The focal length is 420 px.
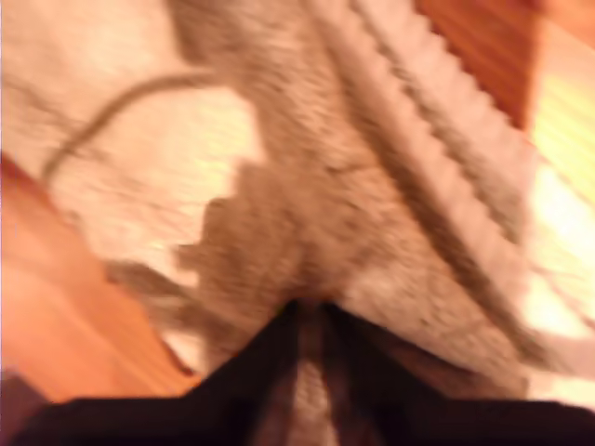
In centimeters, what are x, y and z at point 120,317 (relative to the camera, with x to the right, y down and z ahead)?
(-7.1, 3.7, 16.5)

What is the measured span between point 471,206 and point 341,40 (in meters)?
0.052

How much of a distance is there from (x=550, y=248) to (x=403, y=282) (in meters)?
0.037

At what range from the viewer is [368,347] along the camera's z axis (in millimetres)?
99

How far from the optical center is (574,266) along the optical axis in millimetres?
107

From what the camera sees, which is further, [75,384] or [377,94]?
[75,384]

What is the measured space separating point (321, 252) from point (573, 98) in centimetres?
7.3

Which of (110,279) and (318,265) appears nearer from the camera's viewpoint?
(318,265)

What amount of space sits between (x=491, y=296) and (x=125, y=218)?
0.109 meters

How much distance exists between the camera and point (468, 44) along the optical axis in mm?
105

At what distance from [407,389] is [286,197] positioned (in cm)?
5.9

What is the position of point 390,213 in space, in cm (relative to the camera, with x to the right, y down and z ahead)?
(2.3, -0.3, 11.0)

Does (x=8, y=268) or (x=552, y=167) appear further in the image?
(x=8, y=268)

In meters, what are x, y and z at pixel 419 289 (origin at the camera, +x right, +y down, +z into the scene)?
(0.031, 0.018, 0.112)

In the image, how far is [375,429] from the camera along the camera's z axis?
7.0 centimetres

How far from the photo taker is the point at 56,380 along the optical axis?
18.6 centimetres

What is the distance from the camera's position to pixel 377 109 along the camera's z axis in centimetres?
10.6

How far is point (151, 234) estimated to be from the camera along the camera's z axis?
132mm

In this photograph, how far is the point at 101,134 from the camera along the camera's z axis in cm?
12.8

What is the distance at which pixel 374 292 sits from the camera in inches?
4.54

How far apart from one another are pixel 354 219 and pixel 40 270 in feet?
0.440
